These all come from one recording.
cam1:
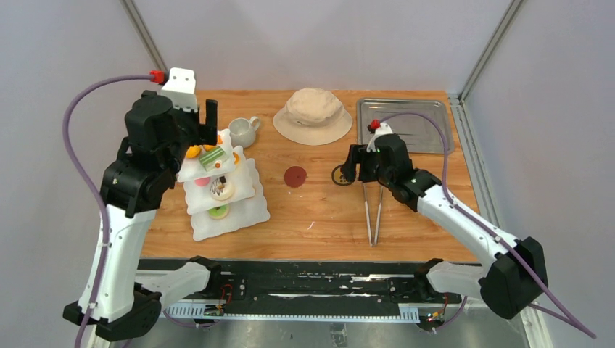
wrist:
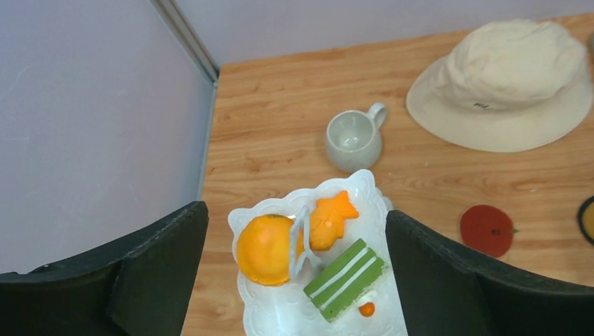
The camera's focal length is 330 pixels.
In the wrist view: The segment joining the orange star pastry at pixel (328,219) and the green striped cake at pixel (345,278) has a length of 2 inches.
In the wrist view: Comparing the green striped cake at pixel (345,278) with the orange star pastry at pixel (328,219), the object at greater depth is the orange star pastry.
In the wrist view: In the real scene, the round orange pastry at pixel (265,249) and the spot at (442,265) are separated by 8 inches, point to point.
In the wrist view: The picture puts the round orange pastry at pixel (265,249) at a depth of 11 inches.
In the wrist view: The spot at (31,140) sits 14 inches from the camera.
